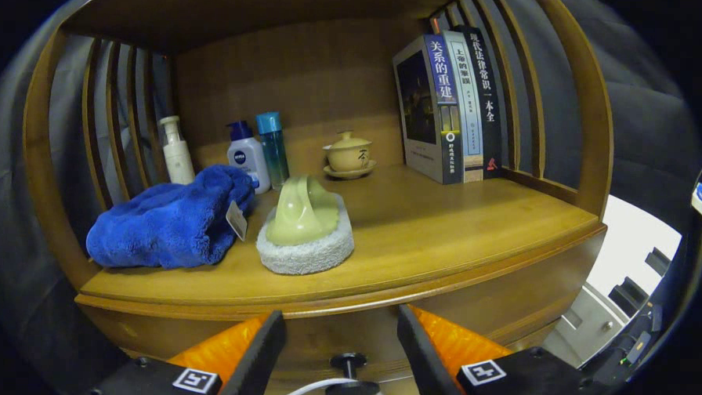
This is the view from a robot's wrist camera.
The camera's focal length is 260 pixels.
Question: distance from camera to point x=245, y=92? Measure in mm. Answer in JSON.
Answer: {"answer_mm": 423}

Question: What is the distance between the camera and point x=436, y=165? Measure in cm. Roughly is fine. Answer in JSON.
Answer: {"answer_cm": 35}

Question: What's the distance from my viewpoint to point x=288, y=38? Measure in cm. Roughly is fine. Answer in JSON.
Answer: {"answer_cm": 40}

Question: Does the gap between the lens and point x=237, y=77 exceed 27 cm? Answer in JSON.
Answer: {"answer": true}

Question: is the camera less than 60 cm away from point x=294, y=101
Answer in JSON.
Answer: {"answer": true}

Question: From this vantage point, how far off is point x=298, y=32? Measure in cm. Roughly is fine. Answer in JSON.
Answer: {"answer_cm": 40}

